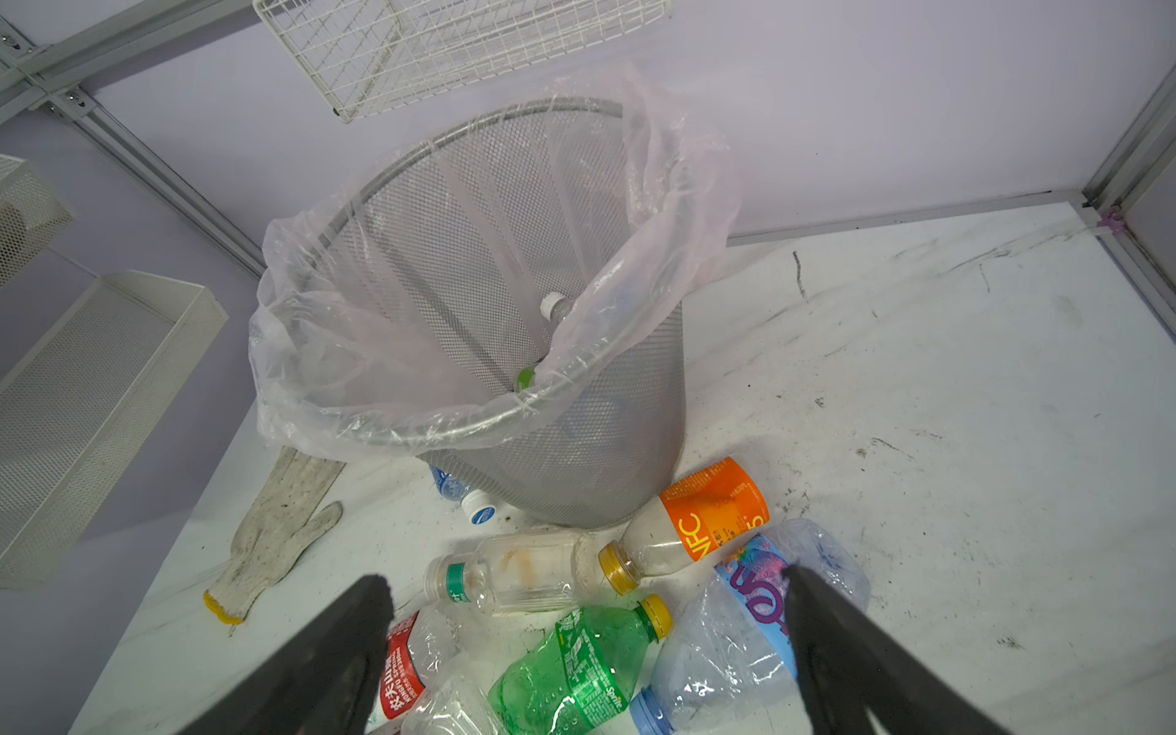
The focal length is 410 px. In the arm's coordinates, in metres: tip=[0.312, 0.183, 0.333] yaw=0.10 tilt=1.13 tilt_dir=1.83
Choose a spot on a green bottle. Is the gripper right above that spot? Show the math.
Green bottle: at (573, 662)
Where the gripper would land: (697, 653)
Gap right in the picture: about -0.094 m
Gap up in the picture: about -0.004 m
Picture right, in the arm's axes = (cos(yaw), sin(yaw)) = (cos(0.10), sin(0.10)) = (0.995, 0.100)
Picture up, in the arm's axes = (-sin(yaw), cos(yaw)) = (-0.100, 0.995)
Move = gap right * picture right + gap up * picture up = -0.094 * (0.995, 0.100) + (-0.004) * (-0.100, 0.995) = (-0.093, -0.013) m
Target = tip + move = (0.312, 0.183) + (-0.093, -0.013) = (0.219, 0.170) m
Distance to move = sqrt((-0.093)^2 + (-0.013)^2) = 0.094 m
Lined up (within 0.02 m)? 0.094 >= 0.02, so no
